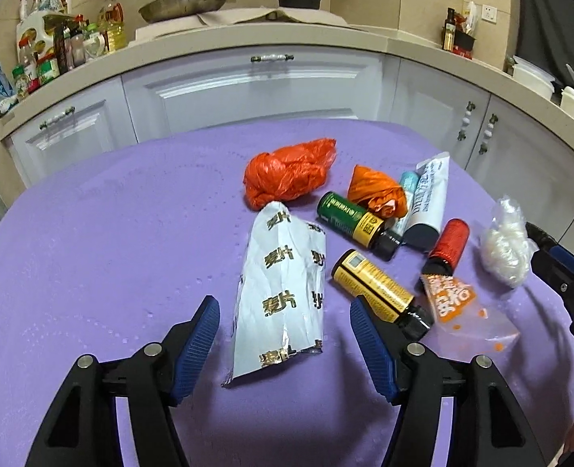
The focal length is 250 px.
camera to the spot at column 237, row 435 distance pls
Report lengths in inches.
3.7

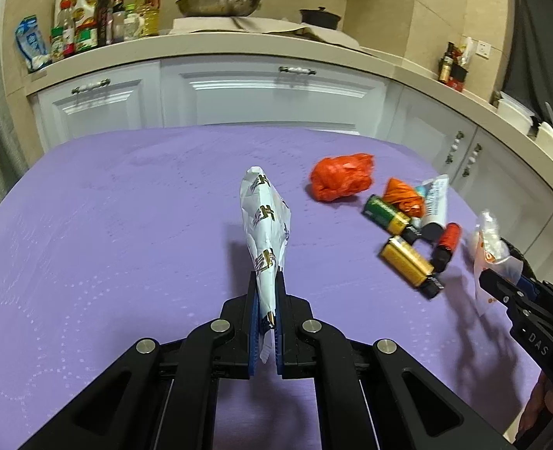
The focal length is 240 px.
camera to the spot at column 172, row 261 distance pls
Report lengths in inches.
7.1

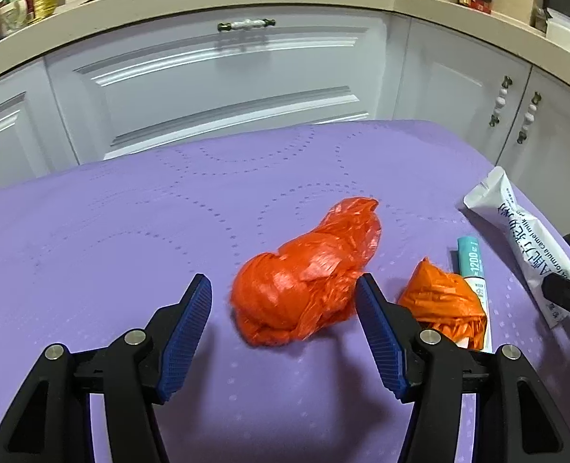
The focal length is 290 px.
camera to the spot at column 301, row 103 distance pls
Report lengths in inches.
26.3

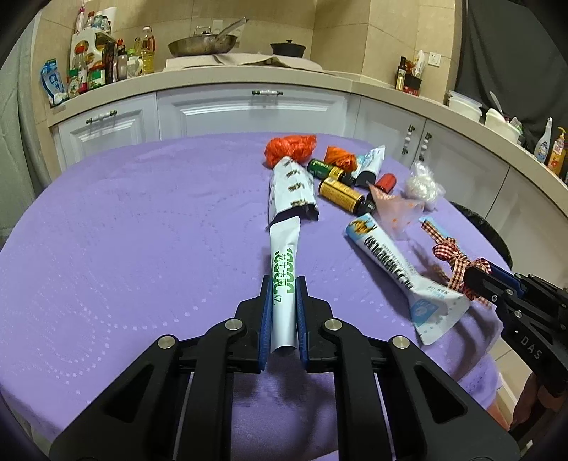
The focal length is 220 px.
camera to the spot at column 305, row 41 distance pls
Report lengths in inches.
40.7

